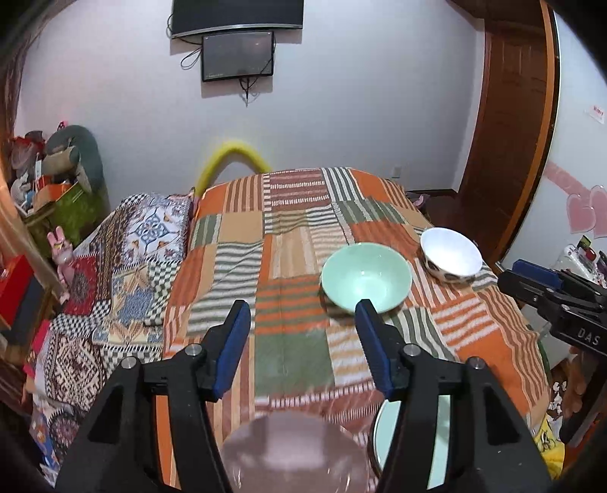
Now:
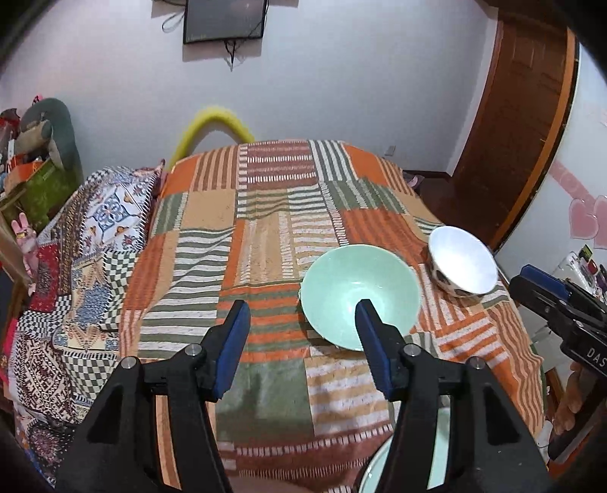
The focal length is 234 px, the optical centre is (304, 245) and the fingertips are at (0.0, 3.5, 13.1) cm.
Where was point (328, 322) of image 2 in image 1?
[344, 297]
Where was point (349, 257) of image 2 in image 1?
[357, 253]
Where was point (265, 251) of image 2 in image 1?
[291, 256]
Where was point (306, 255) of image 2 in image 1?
[324, 256]
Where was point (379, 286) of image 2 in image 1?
[382, 274]
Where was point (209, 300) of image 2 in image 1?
[249, 291]
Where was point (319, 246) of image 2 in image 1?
[334, 250]
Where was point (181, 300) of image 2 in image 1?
[224, 293]
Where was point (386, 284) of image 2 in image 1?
[387, 272]
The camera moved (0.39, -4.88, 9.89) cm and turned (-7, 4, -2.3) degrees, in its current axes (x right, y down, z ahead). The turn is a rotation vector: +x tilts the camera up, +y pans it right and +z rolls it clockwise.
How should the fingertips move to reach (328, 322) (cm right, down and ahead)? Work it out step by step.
Match in image 1: (344, 297)
Lens distortion: small
Without the rotation = (344, 297) rotated by (7, -4, 2.3) degrees = (325, 269)
Parallax in y = 269 - 322 = -53 px
Pixels from centre = 269 - 245 = 24 px
Depth = (focal length * move down - pixels from centre * move ahead) / parallax = (234 * (-4.88) - 24 * 9.89) / (-53) = (-1141.92 - 237.36) / (-53) = -1379.28 / (-53) = 26.0 cm
Right of the camera ~ 2.8 cm
Down from the camera ~ 9.0 cm
From the fingertips = (right, down, depth) - fingertips = (2.8, 9.0, 26.0) - (0.0, 3.5, 13.1) = (2.8, 5.5, 12.9) cm
Between the fingers? no
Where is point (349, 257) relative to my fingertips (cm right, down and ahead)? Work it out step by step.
Match in image 1: (357, 253)
Lens distortion: small
Without the rotation = (357, 253) rotated by (7, -4, 2.3) degrees = (340, 226)
Parallax in y = 226 - 257 = -31 px
Pixels from centre = 226 - 245 = -19 px
Depth = (focal length * move down - pixels from centre * move ahead) / parallax = (234 * (-4.88) - (-19) * 9.89) / (-31) = (-1141.92 - (-187.91)) / (-31) = -954.01 / (-31) = 30.8 cm
Right of the camera = (x - centre x) * depth / focal length = (349 - 304) * 30.8 / 234 = 5.9 cm
Down from the camera = (y - centre y) * depth / focal length = (257 - 245) * 30.8 / 234 = 1.6 cm
From the fingertips = (right, down, depth) - fingertips = (5.9, 1.6, 30.8) - (0.0, 3.5, 13.1) = (5.9, -1.9, 17.7) cm
Between the fingers? no
